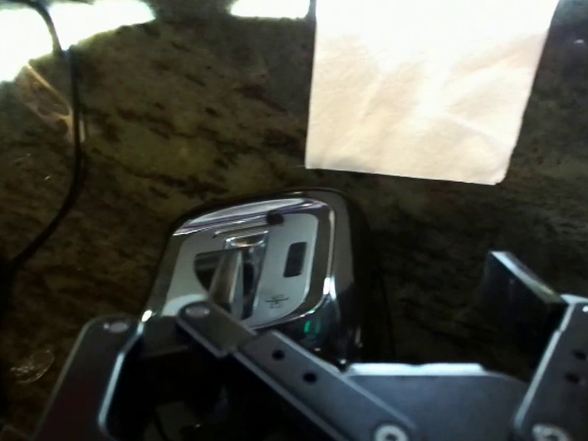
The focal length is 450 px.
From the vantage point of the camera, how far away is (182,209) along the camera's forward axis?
1.311ft

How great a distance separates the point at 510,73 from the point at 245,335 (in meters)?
0.314

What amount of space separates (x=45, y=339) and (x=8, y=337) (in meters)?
0.042

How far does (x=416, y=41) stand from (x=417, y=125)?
0.061m

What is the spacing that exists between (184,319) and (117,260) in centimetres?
34.8

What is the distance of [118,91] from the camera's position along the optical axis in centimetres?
35.4

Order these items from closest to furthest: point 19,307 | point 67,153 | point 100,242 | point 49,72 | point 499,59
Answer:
point 499,59 → point 49,72 → point 67,153 → point 100,242 → point 19,307

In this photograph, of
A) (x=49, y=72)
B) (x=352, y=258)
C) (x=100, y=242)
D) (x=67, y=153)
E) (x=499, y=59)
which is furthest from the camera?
(x=100, y=242)

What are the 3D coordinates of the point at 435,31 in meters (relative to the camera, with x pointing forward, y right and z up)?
(0.322, 0.099, 0.133)

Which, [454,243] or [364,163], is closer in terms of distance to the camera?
[364,163]

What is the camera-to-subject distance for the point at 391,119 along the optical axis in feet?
1.146

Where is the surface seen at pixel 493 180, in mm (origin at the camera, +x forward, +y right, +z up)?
(368, 160, 32)

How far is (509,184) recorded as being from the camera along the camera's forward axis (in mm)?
372

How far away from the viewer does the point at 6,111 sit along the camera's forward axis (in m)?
0.367

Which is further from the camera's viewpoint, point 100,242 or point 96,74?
point 100,242

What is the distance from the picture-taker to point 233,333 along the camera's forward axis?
0.345ft

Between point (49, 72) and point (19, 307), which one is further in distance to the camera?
point (19, 307)

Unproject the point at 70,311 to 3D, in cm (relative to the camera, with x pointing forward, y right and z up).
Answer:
(46.1, -23.5, -9.5)

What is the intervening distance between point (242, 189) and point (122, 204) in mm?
113

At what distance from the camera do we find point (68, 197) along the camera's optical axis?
0.400m

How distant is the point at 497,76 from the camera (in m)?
0.333

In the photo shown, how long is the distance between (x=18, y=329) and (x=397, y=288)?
1.324ft

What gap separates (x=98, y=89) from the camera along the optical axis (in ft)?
1.162
